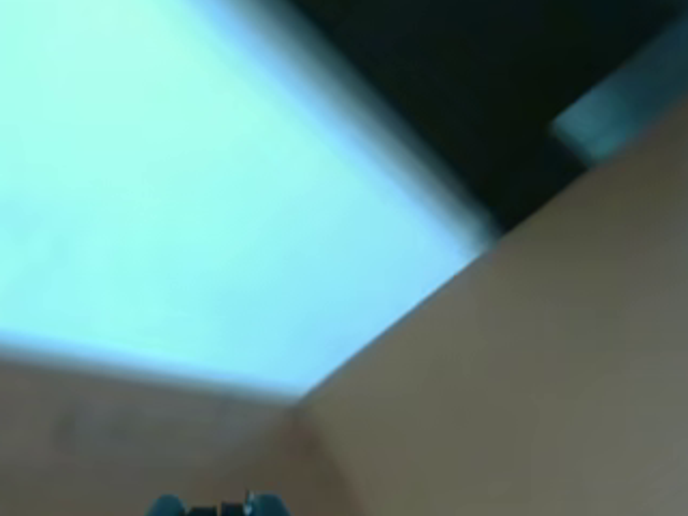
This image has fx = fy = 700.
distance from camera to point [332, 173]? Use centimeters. 71.9
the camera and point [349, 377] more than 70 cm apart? Yes.
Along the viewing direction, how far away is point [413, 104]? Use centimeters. 71.2
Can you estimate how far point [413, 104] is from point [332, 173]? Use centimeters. 10.2
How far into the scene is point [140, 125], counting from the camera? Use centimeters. 52.7
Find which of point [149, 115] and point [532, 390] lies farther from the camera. point [532, 390]
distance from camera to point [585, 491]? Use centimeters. 92.5
